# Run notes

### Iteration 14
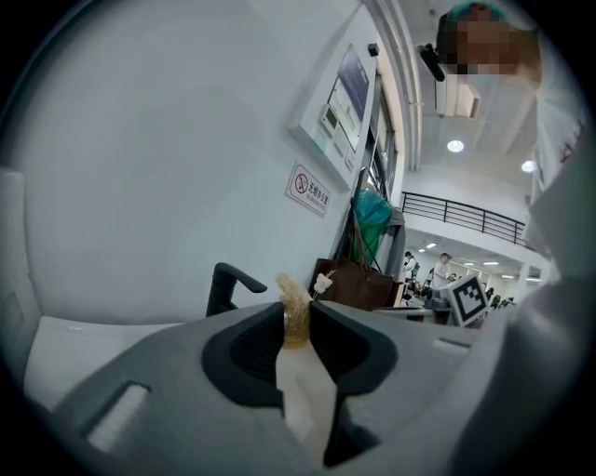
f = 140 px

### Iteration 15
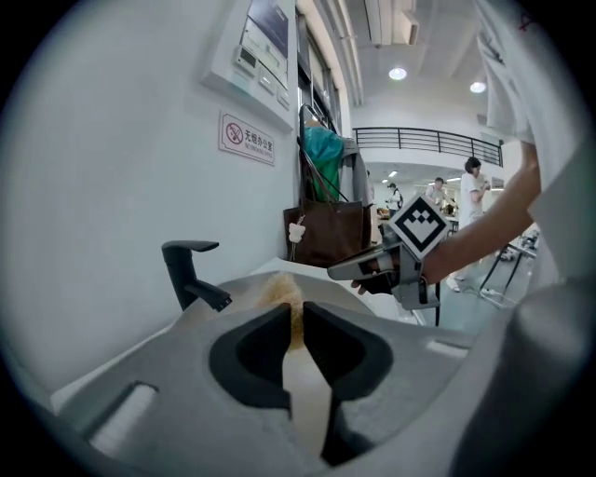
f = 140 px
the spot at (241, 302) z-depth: 10 in
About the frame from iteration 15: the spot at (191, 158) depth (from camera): 9 in
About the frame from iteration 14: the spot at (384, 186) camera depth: 105 in
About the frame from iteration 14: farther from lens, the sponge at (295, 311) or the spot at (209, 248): The spot at (209, 248)
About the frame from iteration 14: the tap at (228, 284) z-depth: 8 in
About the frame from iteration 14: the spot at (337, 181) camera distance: 23 in
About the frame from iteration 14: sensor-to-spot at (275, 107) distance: 12 in
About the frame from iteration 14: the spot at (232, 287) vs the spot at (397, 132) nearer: The spot at (232, 287)
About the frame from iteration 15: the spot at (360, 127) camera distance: 161 in
